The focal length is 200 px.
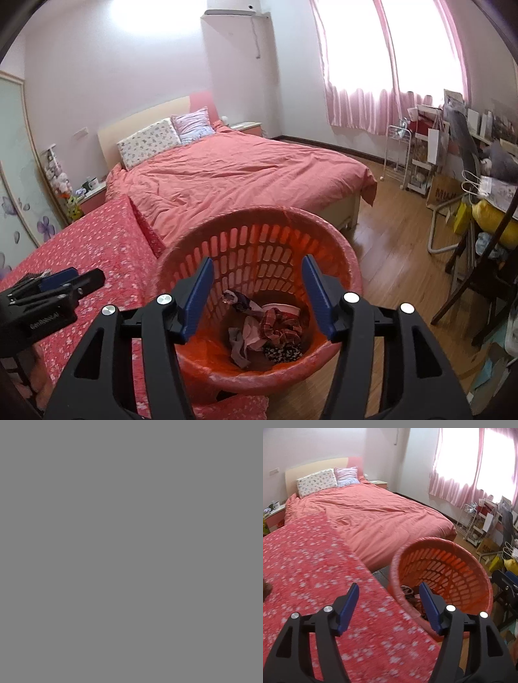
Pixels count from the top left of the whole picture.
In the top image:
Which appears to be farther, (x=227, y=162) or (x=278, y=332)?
(x=227, y=162)

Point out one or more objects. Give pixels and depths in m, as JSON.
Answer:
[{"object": "brown striped cloth", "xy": [280, 326], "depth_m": 0.332}]

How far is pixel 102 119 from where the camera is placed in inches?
57.10

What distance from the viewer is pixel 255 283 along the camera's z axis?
395 millimetres

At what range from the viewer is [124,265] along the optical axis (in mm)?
235

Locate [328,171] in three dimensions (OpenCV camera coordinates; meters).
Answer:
(0.325, -0.187, 0.892)

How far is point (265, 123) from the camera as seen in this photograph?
2.713m

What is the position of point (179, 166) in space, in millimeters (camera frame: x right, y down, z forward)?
(-573, -319, 1339)

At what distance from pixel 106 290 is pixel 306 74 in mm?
2733

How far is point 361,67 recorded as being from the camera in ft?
4.698

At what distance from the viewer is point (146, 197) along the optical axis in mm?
946

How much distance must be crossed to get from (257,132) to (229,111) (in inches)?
19.22

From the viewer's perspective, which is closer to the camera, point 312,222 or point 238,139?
point 312,222

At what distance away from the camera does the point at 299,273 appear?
34.0cm

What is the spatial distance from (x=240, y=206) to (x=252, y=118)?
2.222 m

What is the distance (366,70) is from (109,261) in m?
2.296

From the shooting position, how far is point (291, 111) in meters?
2.557

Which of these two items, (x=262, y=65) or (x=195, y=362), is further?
(x=262, y=65)
